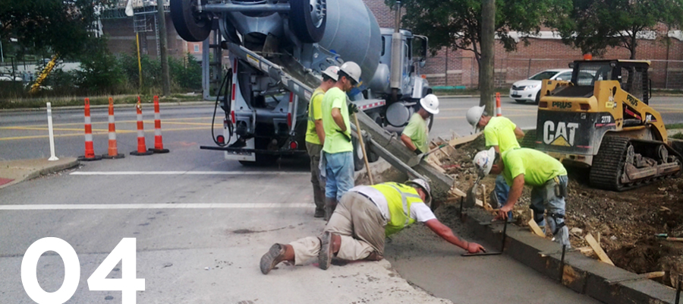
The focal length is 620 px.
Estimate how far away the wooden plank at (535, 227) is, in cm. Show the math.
Edge pixels: (528, 220), (543, 237)
Real size ≈ 23.7 cm
Size in pixels = √((543 - 528)² + (237 - 220)²) = 23 px
Depth = focal length · real size / size in pixels = 620 · 23.7 / 23 = 638.9 cm
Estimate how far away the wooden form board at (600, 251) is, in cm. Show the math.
Edge pixels: (587, 232), (612, 265)
Real size ≈ 37.6 cm
Size in pixels = √((612 - 587)² + (265 - 232)²) = 41 px
Depth = focal length · real size / size in pixels = 620 · 37.6 / 41 = 568.6 cm
